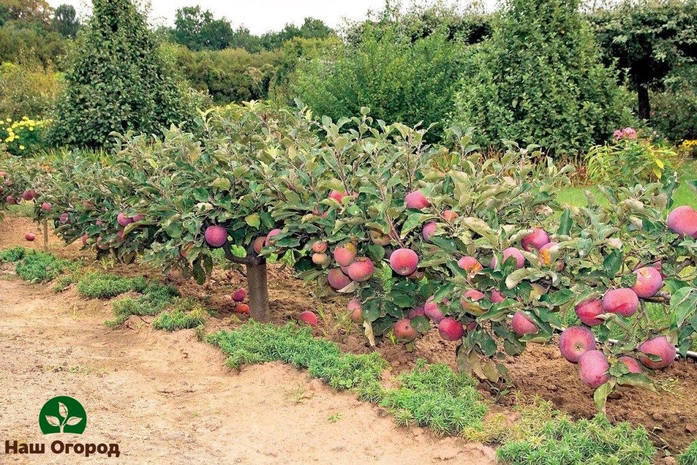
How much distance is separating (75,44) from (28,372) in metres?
7.32

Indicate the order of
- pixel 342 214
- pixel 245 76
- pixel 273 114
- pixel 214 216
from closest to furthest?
pixel 342 214 < pixel 214 216 < pixel 273 114 < pixel 245 76

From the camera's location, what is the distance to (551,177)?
3.31m

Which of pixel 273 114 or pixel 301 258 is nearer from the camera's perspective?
pixel 301 258

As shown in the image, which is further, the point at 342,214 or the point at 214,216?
the point at 214,216

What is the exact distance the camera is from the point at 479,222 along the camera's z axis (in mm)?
2625

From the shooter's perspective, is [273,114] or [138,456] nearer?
[138,456]

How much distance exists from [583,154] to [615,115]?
68 centimetres

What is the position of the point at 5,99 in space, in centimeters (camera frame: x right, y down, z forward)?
(-767, -299, 1510)

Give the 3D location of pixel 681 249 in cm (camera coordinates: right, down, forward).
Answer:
(120, 6, 243)

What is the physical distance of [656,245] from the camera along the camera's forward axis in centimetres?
250

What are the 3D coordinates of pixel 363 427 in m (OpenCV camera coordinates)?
(0.06, 0.79, 2.74)

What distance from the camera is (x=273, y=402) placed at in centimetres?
303

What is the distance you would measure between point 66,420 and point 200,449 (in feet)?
2.02

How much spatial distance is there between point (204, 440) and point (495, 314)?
125 cm

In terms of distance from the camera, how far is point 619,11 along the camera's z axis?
43.5 feet

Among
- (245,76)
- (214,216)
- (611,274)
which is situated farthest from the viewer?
(245,76)

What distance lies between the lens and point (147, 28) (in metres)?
9.09

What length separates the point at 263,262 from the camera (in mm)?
4188

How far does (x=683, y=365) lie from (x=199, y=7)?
45696 millimetres

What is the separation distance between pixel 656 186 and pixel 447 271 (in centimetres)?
90

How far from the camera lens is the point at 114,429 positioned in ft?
9.05

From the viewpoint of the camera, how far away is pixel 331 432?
8.97 ft
